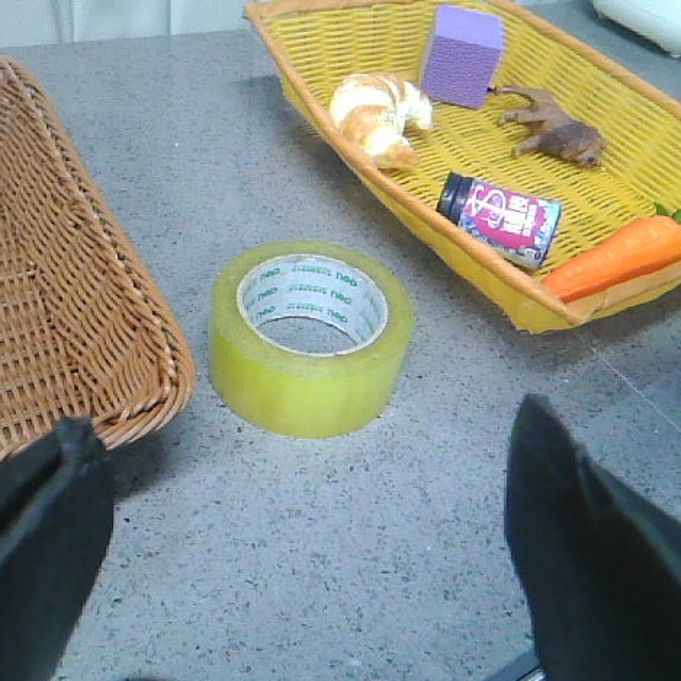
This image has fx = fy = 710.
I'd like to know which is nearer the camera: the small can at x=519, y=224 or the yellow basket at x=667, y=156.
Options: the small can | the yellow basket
the small can

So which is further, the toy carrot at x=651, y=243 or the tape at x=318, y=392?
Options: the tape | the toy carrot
the toy carrot

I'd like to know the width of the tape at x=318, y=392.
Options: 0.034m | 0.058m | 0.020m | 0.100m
0.100m

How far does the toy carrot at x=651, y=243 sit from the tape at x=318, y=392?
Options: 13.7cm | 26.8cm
26.8cm

